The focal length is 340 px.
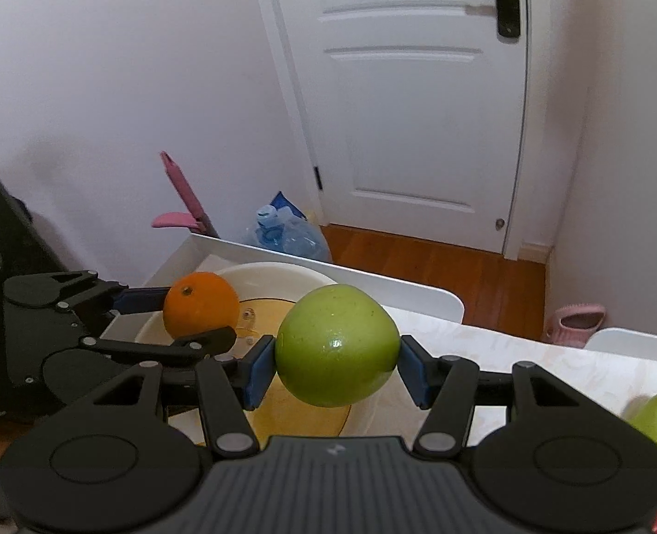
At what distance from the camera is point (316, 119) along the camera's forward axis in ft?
3.805

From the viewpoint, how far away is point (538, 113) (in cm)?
79.0

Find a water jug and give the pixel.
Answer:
(291, 237)

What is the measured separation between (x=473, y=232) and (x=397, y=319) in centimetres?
110.8

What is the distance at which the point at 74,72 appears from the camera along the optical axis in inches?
18.76

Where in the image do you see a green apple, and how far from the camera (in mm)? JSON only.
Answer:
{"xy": [337, 346], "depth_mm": 117}

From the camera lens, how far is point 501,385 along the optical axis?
86mm

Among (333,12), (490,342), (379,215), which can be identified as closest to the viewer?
(490,342)

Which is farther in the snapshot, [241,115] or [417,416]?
[241,115]

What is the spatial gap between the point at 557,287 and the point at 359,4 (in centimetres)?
106.0

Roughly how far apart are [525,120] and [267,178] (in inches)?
34.49

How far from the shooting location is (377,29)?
2.728ft

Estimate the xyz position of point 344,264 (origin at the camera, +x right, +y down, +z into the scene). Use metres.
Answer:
(0.065, -0.011, 1.379)

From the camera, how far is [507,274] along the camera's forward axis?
1.182m

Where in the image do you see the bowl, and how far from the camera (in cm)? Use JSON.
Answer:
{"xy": [283, 277], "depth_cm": 28.4}

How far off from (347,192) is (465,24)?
807 millimetres

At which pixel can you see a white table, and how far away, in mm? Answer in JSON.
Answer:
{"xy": [537, 346], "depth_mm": 222}

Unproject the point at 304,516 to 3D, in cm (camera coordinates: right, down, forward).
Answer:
(-0.4, 3.6, 4.1)

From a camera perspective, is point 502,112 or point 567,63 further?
point 502,112

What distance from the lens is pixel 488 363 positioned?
0.224 meters

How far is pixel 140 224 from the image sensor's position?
0.754m
